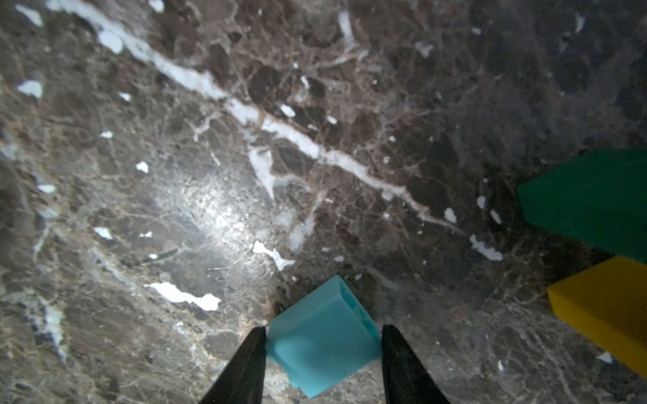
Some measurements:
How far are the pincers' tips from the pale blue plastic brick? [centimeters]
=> Right now, the pale blue plastic brick is 0.9 centimeters from the gripper tips.
